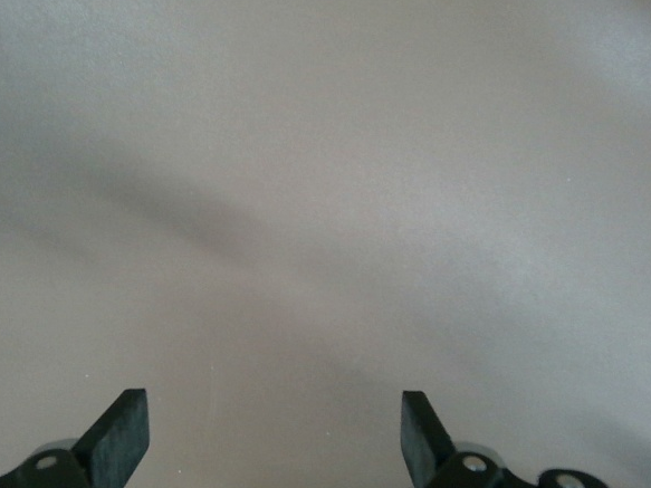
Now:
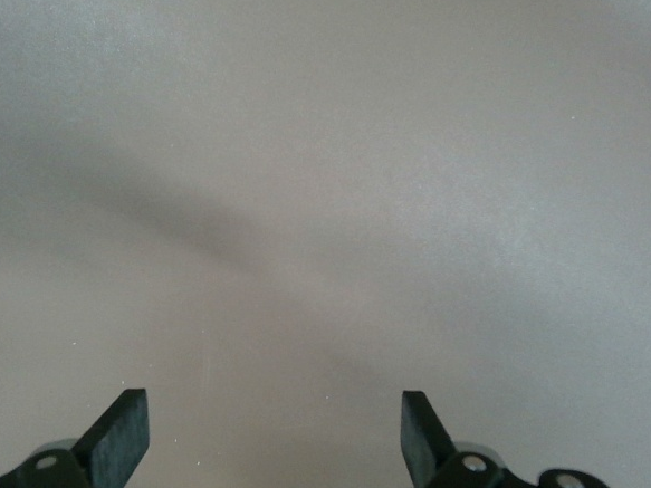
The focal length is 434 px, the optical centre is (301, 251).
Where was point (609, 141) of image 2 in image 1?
[601, 203]
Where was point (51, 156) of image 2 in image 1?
[76, 199]
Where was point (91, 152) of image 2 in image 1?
[114, 197]
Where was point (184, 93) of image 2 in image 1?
[206, 145]
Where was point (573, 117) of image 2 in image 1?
[569, 180]
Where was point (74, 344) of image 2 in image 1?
[86, 377]
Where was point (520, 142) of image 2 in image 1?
[520, 201]
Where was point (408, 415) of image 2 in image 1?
on the gripper
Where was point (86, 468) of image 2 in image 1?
on the gripper
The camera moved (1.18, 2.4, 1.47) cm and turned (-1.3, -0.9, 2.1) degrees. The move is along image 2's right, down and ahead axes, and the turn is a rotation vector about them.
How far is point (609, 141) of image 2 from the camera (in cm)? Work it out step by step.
Same point in image 1: (601, 203)
Lens distortion: small
With the camera's turn undone = (601, 203) rotated by (1.3, 0.9, -2.1) degrees = (610, 181)
Parallax in y = 181 - 141 = 40 px
Pixels from centre = 181 - 251 = -70 px
Depth = (focal length * move down - pixels from centre * move ahead) / parallax = (434 * 2.4 - (-70) * 1.47) / 40 = (1041.6 - (-102.9)) / 40 = 1144.5 / 40 = 28.6 cm
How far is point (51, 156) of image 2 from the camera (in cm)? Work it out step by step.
Same point in image 1: (76, 199)
Lens distortion: small
With the camera's turn undone = (76, 199) rotated by (1.3, 0.9, -2.1) degrees = (82, 198)
Parallax in y = 198 - 156 = 42 px
Pixels from centre = 198 - 251 = -53 px
Depth = (focal length * move down - pixels from centre * move ahead) / parallax = (434 * 2.4 - (-53) * 1.47) / 42 = (1041.6 - (-77.91)) / 42 = 1119.51 / 42 = 26.7 cm
